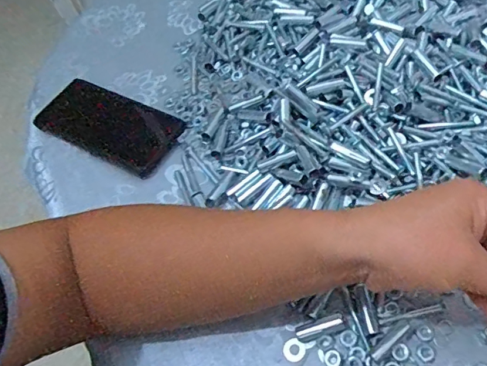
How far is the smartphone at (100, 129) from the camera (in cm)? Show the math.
Edges: (53, 99), (168, 152)
Actual span across the view ~ 13.9 cm
Span in pixels = sqrt((168 - 53)**2 + (152 - 99)**2) = 127 px
Focal length ~ 450 px
Depth = focal length * actual span / span in pixels = 450 * 13.9 / 127 = 49.3 cm
